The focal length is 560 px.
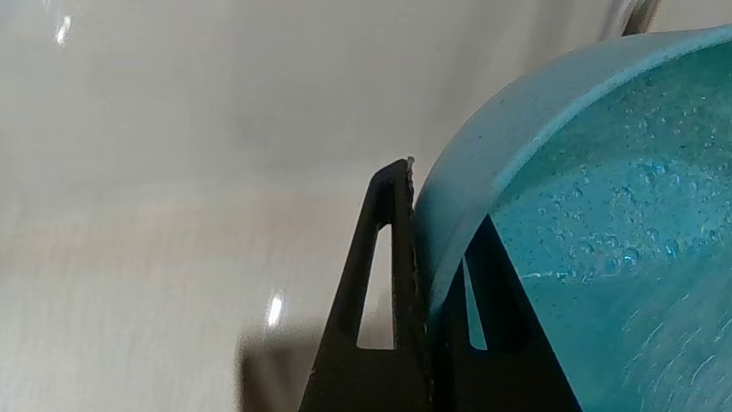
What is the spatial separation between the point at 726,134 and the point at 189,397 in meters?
0.332

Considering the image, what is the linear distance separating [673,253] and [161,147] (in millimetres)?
364

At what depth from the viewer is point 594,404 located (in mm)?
160

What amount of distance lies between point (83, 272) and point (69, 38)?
17.5 centimetres

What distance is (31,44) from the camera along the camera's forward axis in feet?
1.166

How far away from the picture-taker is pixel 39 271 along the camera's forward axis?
42.7cm

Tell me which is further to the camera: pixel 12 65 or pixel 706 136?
pixel 12 65

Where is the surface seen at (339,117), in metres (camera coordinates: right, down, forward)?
(-0.020, -0.069, 0.434)

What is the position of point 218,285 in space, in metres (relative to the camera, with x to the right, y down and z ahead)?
(-0.110, 0.059, 0.420)

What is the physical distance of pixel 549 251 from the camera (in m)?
0.157

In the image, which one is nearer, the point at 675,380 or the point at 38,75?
the point at 675,380

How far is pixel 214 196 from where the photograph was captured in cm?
45.1

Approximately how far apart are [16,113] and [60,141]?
1.30 inches

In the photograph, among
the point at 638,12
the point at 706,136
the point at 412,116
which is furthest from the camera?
the point at 412,116

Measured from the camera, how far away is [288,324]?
39.6 centimetres

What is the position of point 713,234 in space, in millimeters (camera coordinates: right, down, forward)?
(99, 8, 158)

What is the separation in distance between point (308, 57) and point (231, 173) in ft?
0.384

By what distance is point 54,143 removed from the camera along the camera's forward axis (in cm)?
40.8

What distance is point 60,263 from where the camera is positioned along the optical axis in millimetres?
432

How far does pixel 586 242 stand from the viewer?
0.519ft

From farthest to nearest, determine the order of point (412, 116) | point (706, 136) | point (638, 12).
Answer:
point (412, 116) → point (638, 12) → point (706, 136)

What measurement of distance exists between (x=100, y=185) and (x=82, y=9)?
14.3 cm

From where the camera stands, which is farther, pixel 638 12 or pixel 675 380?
pixel 638 12
